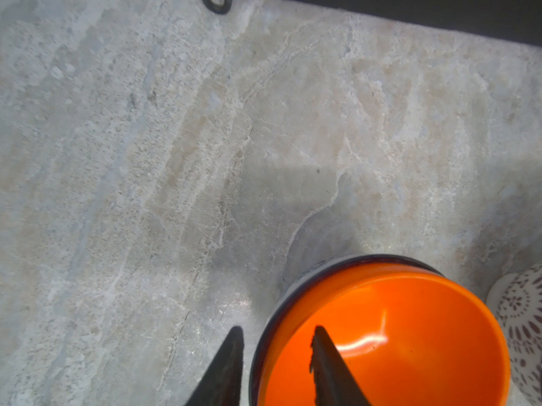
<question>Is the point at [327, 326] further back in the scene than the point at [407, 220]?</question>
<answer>nope</answer>
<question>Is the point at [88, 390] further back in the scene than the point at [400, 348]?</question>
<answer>yep</answer>
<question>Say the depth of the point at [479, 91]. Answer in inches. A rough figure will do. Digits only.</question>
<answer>6</answer>
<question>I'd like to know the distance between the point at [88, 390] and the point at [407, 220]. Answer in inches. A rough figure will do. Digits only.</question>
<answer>10</answer>
